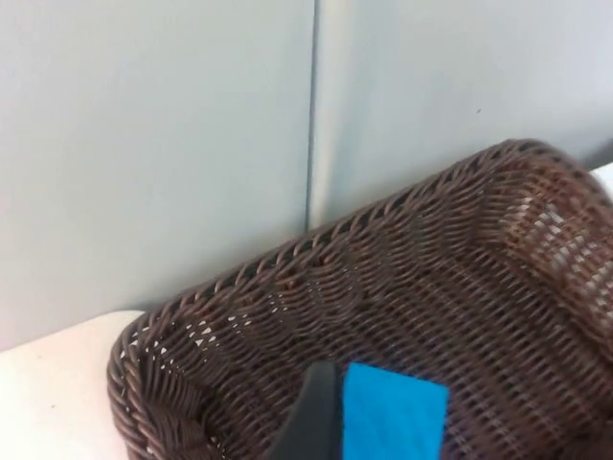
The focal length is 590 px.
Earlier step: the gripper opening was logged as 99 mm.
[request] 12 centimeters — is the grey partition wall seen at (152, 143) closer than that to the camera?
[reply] no
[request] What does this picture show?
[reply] A dark brown woven basket sits on a white surface against a pale grey wall, with a bright blue blocky object at the bottom of the view.
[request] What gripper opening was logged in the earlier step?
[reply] 99 mm
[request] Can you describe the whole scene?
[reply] A brown wicker-style basket rests on a white surface and fills much of the lower right of the view. Behind it stands a pale grey wall with a vertical seam. A bright blue object and a blurry dark shape beside it appear at the bottom edge, in front of the basket.
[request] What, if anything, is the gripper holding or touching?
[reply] A dark, blurry shape that may be a gripper finger appears right beside a blue object, but a firm grip can't be confirmed.
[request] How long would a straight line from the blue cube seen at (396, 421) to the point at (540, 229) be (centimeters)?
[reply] 16.2
